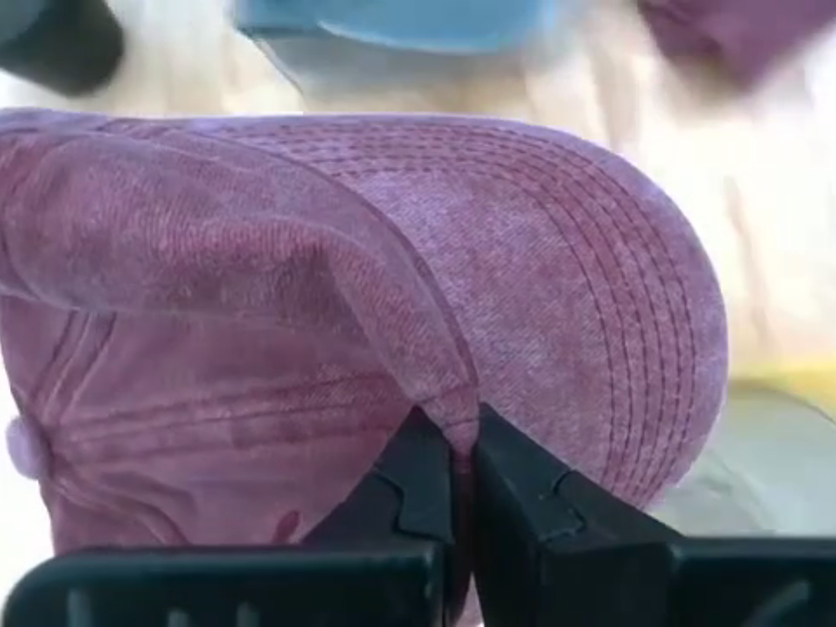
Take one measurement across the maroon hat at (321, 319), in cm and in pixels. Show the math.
Physical size ~ 18.1 cm
Edge pixels: (0, 332), (721, 303)
Size in pixels = sqrt((721 - 0)**2 + (332 - 303)**2) = 722 px
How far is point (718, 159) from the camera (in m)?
0.392
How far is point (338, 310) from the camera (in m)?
0.110
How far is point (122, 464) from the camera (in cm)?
14.4
